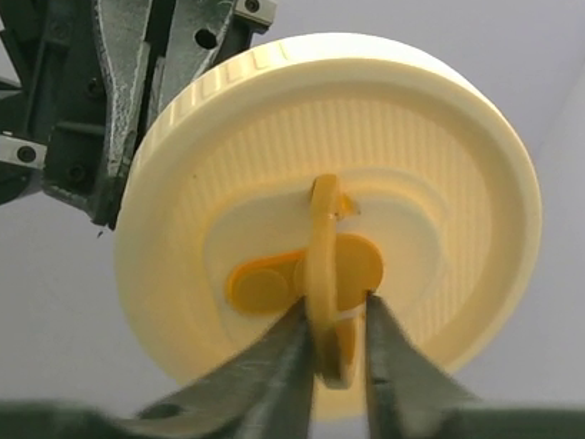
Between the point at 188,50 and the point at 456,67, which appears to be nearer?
the point at 188,50

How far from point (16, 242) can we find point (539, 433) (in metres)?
0.73

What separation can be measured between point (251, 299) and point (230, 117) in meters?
0.05

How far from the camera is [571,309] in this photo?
0.70 m

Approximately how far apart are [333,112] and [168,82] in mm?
71

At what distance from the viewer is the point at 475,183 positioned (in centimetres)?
14.3

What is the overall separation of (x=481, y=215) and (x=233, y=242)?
0.216ft

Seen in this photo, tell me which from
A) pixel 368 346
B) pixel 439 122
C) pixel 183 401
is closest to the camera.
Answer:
pixel 183 401

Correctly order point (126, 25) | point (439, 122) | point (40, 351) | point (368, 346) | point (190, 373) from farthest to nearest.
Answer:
point (40, 351) → point (126, 25) → point (190, 373) → point (439, 122) → point (368, 346)

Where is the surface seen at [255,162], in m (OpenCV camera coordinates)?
(-0.008, -0.013, 0.134)

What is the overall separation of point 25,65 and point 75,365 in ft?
1.80

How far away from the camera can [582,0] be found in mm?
761

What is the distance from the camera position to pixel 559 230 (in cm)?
75.8

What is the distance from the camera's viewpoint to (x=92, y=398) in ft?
2.53

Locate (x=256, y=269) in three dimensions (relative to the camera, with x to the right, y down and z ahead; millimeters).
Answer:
(-9, 13, 143)

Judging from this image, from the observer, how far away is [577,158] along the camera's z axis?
76.5cm

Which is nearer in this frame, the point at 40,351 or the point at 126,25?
the point at 126,25

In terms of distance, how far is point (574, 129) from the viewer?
78.2 cm

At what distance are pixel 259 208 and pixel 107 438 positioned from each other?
0.333 ft

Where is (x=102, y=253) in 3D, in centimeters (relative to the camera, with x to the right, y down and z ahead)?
(-23.0, 4.2, 71.5)

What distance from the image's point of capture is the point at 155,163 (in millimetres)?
129

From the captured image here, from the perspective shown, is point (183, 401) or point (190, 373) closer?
point (183, 401)

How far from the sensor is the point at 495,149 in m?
0.14
